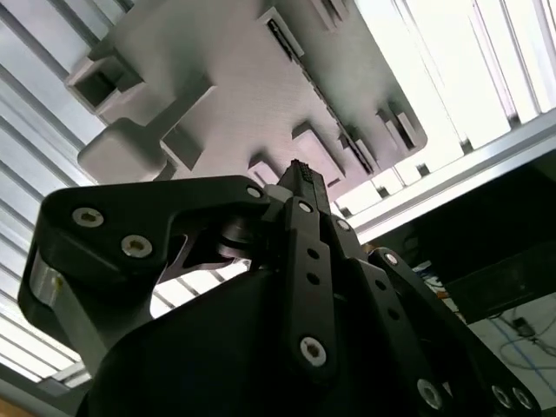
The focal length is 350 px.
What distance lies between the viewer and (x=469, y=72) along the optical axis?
0.855 ft

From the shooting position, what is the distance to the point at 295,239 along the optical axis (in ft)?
0.321

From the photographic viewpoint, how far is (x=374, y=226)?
13.39 inches

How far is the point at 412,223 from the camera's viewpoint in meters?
1.304

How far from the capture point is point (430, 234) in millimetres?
1222

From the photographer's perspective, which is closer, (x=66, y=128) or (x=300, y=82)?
(x=300, y=82)

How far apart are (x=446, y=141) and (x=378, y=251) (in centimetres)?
21.1

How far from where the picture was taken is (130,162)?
0.495ft

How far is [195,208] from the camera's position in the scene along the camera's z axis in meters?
0.097

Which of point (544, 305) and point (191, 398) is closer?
point (191, 398)

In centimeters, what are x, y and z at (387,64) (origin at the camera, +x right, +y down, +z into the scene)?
(8.3, -10.5, 25.5)

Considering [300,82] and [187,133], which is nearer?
[300,82]

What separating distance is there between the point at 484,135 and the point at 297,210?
0.244 meters

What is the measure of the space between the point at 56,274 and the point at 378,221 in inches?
11.90

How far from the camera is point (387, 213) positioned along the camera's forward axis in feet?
1.093

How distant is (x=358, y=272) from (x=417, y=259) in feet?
4.632

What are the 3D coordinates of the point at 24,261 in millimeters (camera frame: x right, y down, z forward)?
(-285, 62, 384)

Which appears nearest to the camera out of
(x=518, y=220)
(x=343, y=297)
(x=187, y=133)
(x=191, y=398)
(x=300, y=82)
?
(x=191, y=398)

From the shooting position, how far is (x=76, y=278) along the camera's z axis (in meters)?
0.074

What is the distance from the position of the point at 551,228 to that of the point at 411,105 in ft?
3.047

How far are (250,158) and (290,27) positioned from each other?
0.107m

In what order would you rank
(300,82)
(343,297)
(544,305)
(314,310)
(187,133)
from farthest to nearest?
(544,305) → (187,133) → (300,82) → (343,297) → (314,310)

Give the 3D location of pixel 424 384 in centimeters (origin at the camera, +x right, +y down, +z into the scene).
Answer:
(3.0, 3.6, 6.9)
